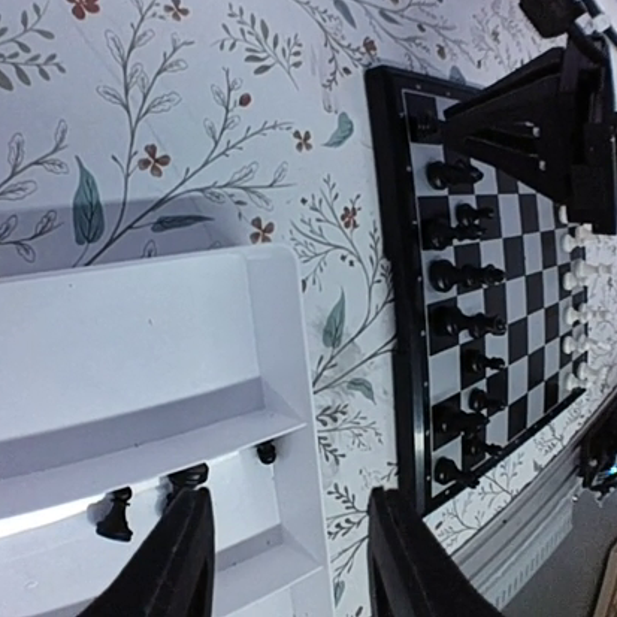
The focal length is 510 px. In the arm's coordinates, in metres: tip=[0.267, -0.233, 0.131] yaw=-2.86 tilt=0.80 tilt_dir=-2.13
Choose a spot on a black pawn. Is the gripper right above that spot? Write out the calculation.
Black pawn: pixel (112, 528)
Where the gripper would land: (105, 393)
Gap right in the picture ≈ -0.005 m
Gap up in the picture ≈ -0.056 m
Picture right, in the arm's axes = (cos(yaw), sin(yaw)) = (cos(-2.86), sin(-2.86)) = (-0.961, -0.278)
Picture up, in the arm's axes = (-sin(yaw), cos(yaw)) = (0.278, -0.961)
Move = gap right · picture right + gap up · picture up = -0.005 · (-0.961, -0.278) + (-0.056) · (0.278, -0.961) = (-0.011, 0.055) m
Target = tip + move = (0.267, -0.233) + (-0.011, 0.055) = (0.256, -0.178) m
Distance to move = √((-0.011)² + 0.055²) = 0.056 m
Lined up (within 0.02 m)? 0.056 ≥ 0.02, so no
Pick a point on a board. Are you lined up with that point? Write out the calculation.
Board: pixel (522, 244)
Where the gripper would land: (105, 393)
Gap right in the picture ≈ 0.300 m
Gap up in the picture ≈ 0.073 m
Picture right, in the arm's axes = (cos(yaw), sin(yaw)) = (cos(-2.86), sin(-2.86)) = (-0.961, -0.278)
Picture up, in the arm's axes = (-sin(yaw), cos(yaw)) = (0.278, -0.961)
Move = gap right · picture right + gap up · picture up = 0.300 · (-0.961, -0.278) + 0.073 · (0.278, -0.961) = (-0.268, -0.154) m
Target = tip + move = (0.267, -0.233) + (-0.268, -0.154) = (-0.001, -0.387) m
Distance to move = √((-0.268)² + (-0.154)²) = 0.309 m
Lined up (within 0.02 m)? 0.309 ≥ 0.02, so no
